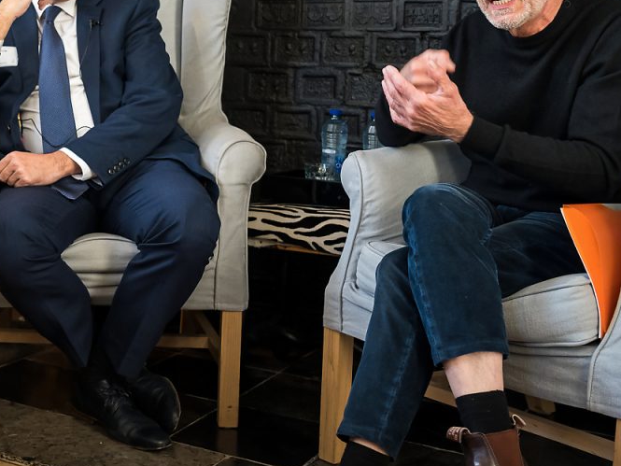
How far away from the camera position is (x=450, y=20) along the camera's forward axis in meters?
2.83

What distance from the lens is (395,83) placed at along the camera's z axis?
5.96ft

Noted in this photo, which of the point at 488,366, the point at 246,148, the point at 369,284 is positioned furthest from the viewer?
the point at 246,148

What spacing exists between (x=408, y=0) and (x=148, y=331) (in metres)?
1.29

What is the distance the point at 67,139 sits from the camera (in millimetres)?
2246

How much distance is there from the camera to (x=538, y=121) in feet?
6.30

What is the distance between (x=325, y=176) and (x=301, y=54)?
1.31 feet

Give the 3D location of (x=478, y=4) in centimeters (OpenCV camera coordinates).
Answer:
(30, -42, 191)

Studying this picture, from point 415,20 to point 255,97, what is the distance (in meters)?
0.52

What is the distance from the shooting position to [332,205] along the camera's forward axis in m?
2.77

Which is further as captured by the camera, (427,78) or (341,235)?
(341,235)

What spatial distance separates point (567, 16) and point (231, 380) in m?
1.00

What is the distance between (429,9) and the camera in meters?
2.85

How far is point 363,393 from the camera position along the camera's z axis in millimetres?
1589

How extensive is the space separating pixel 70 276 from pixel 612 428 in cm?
127

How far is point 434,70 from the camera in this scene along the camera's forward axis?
1.76 metres

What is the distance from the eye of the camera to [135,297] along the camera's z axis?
2.08m

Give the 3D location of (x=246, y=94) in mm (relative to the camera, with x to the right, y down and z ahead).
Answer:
(-194, -417, 3076)

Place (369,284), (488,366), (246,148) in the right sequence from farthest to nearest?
(246,148) → (369,284) → (488,366)

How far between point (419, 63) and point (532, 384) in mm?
565

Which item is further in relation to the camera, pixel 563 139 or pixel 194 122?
pixel 194 122

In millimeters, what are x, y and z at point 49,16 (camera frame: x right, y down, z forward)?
(-595, -498, 2277)

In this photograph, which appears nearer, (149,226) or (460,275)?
(460,275)
